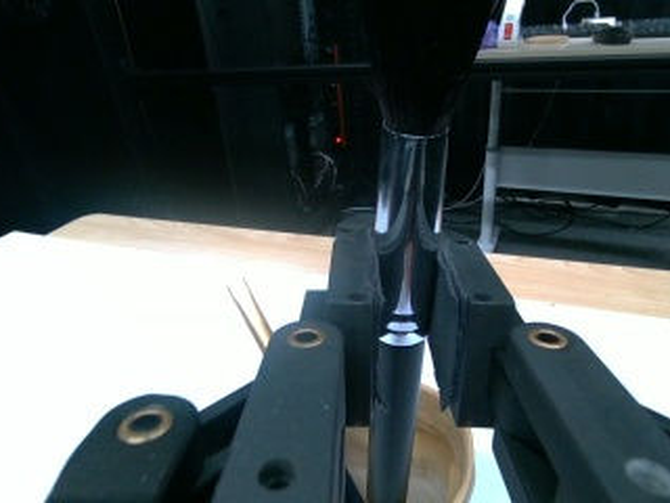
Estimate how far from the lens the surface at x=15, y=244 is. 21.0 in.
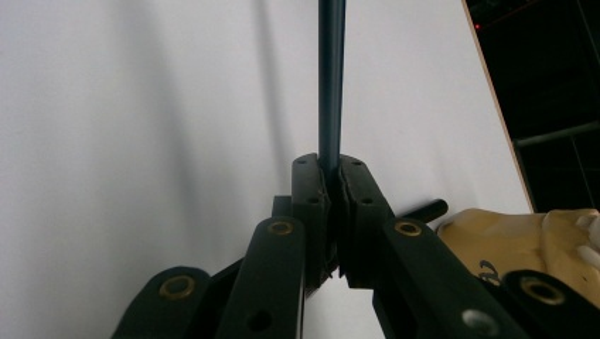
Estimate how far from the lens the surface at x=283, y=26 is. 6.6 in.
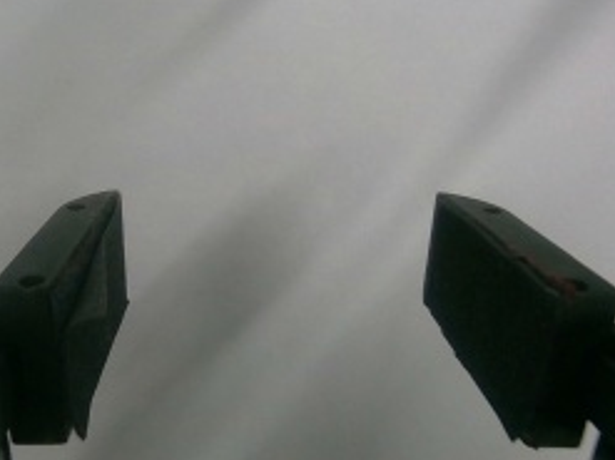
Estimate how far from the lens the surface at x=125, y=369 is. 5.5 in.
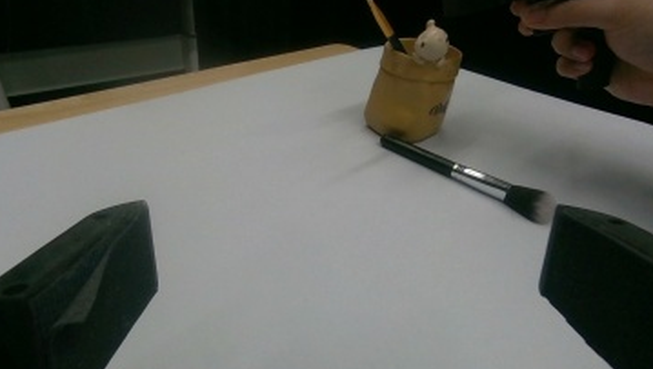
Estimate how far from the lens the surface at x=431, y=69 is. 13.5 in.
